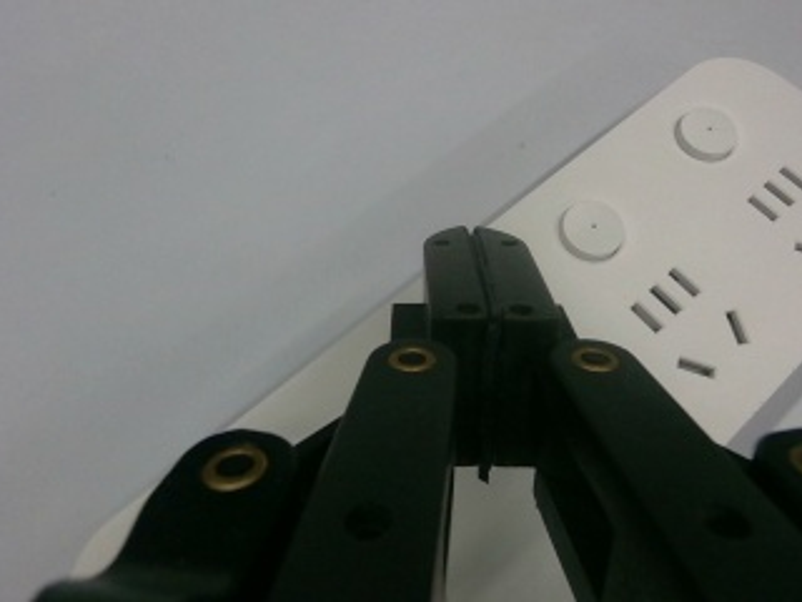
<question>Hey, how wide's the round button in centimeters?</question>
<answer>About 1.4 centimeters</answer>
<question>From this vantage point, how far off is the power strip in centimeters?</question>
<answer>About 12.6 centimeters</answer>
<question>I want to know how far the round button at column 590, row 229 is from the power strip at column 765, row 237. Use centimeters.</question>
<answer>About 4.2 centimeters</answer>
